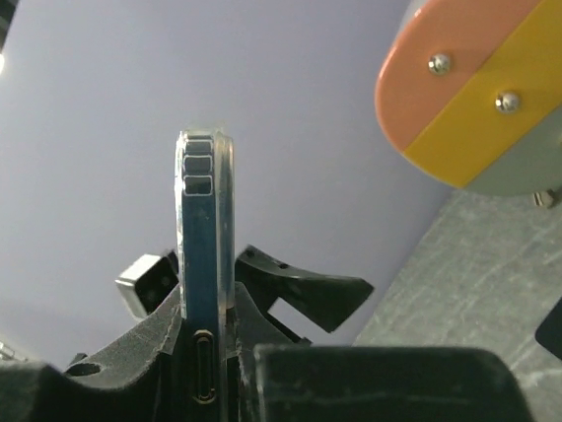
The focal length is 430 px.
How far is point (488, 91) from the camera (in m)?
0.41
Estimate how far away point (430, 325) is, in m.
0.59
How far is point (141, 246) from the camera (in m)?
0.84
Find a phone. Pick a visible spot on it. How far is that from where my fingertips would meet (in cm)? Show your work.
Where the fingertips would meet: at (213, 288), depth ≈ 14.9 cm
Phone: at (203, 189), depth ≈ 10.1 cm
Ahead = object depth - fingertip depth = 10.1 - 14.9 = -4.8 cm
Right of the fingertips ≈ -0.1 cm
Down from the fingertips ≈ -2.9 cm
Distance = sqrt(ahead^2 + right^2 + down^2) = sqrt((-4.8)^2 + (-0.1)^2 + (-2.9)^2) = 5.6 cm
